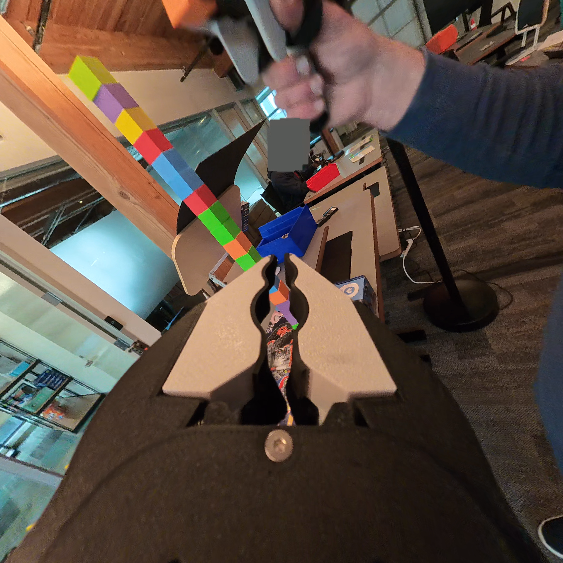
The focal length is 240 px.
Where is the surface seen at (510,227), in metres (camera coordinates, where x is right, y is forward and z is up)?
(1.643, 1.691, 0.385)

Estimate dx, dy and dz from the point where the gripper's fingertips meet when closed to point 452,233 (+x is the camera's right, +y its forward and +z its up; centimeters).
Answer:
(143.8, 183.4, 38.8)

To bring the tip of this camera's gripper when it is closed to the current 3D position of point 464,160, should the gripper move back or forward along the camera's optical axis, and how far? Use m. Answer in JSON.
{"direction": "forward", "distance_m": 0.138}

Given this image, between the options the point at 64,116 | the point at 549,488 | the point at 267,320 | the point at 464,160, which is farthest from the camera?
the point at 64,116

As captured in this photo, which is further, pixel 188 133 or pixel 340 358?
pixel 188 133

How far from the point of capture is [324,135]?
4707mm

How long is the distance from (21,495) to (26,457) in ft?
5.913

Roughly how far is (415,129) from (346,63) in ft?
0.358

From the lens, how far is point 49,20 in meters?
2.208

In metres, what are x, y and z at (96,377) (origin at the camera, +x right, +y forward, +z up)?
(-2.729, 3.487, -1.418)

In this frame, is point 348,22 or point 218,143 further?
point 218,143

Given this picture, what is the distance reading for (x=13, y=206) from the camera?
3.108 meters

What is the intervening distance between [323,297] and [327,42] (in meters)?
0.255

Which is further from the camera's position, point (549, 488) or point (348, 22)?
point (549, 488)

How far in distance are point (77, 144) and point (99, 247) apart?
1450 mm

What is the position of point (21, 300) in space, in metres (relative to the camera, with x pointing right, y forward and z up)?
(-2.131, 1.936, -0.153)

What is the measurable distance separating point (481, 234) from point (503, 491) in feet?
5.332

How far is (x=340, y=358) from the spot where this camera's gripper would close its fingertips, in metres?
0.090

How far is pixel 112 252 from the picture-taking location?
2226mm

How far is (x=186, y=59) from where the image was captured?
3.862 meters

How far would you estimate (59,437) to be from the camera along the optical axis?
13.262 feet

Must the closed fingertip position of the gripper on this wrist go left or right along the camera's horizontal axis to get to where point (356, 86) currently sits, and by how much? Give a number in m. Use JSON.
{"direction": "right", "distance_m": 0.079}

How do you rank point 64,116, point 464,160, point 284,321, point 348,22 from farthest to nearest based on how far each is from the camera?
point 64,116 > point 284,321 > point 464,160 > point 348,22

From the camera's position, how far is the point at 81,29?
99.07 inches

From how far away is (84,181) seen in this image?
154.29 inches

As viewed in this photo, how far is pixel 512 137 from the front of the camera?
0.257 meters

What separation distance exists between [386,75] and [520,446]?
55.10 inches
